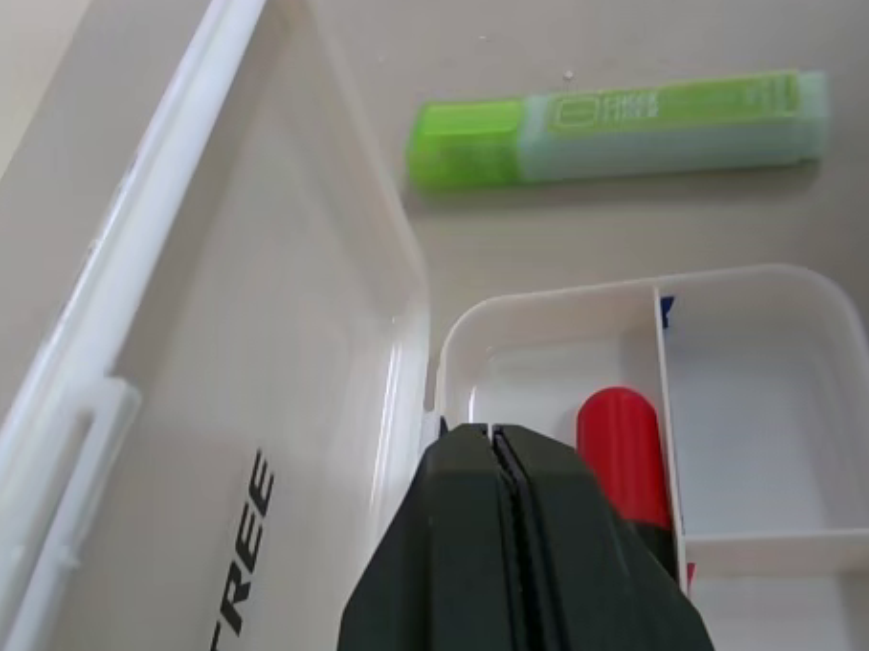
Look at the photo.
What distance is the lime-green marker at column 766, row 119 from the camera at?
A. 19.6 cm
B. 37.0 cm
A
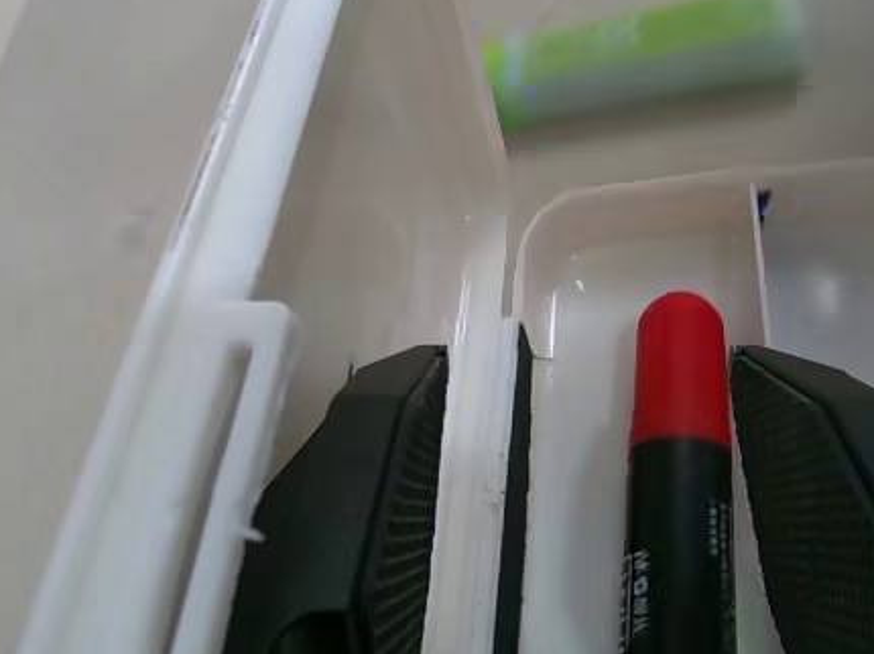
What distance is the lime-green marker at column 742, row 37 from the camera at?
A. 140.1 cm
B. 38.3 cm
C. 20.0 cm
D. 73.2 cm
C
